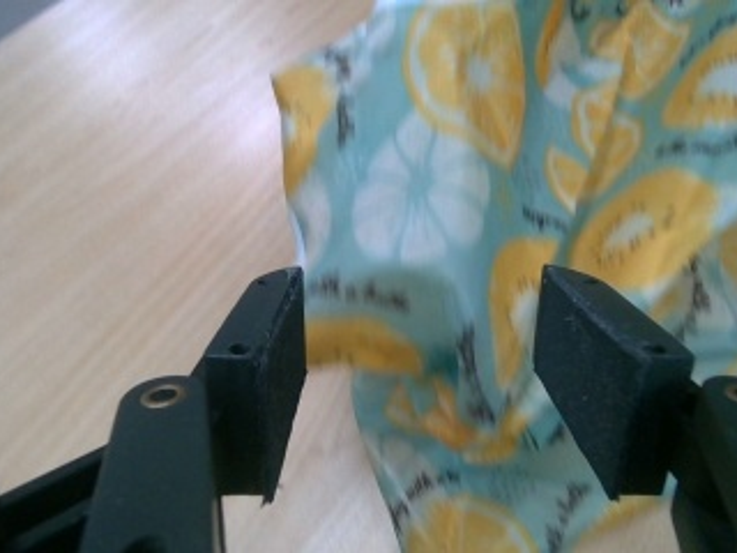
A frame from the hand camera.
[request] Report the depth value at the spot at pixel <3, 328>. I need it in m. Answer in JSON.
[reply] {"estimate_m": 0.264}
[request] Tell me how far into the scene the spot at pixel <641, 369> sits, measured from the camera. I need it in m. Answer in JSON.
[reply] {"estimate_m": 0.066}
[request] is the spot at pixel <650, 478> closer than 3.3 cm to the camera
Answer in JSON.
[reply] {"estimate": false}
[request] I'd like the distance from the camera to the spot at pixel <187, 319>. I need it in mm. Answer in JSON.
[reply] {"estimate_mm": 247}
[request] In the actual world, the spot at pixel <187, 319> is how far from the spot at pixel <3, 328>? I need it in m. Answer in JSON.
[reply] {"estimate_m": 0.106}
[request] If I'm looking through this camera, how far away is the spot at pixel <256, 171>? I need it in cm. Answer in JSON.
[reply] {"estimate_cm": 29.8}
